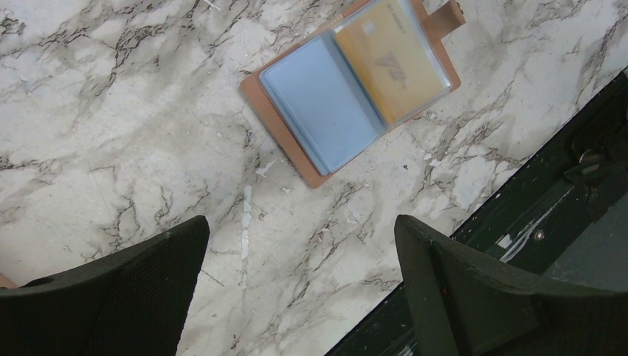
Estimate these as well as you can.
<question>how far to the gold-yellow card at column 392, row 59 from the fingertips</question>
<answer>It measures 173 mm.</answer>
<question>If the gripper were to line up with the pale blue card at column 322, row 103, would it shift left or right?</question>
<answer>Right, judging by the image.</answer>
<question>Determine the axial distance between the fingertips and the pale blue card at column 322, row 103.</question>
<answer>Estimated 128 mm.</answer>
